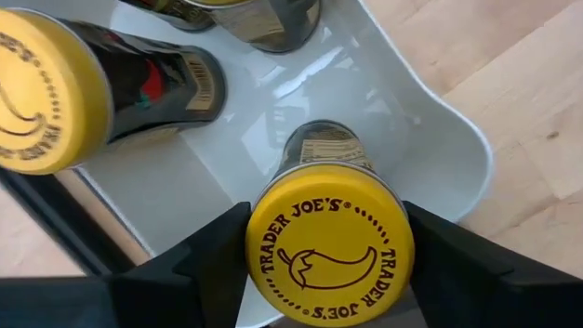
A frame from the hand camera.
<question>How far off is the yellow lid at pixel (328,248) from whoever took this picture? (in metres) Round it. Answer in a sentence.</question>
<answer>The yellow lid at pixel (328,248) sits 0.08 m from the camera.</answer>
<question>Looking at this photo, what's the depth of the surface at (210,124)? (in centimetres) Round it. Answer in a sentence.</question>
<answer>In this image, the depth of the surface at (210,124) is roughly 19 cm.</answer>
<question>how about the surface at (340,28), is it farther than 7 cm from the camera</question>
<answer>Yes</answer>
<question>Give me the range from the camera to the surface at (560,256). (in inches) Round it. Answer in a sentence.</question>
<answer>From the viewpoint of this photo, the surface at (560,256) is 7 in away.</answer>
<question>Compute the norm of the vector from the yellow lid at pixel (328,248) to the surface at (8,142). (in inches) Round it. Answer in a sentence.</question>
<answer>The yellow lid at pixel (328,248) and the surface at (8,142) are 4 in apart.</answer>
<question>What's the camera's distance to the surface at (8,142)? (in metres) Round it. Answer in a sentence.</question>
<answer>In camera coordinates, the surface at (8,142) has a depth of 0.09 m.</answer>
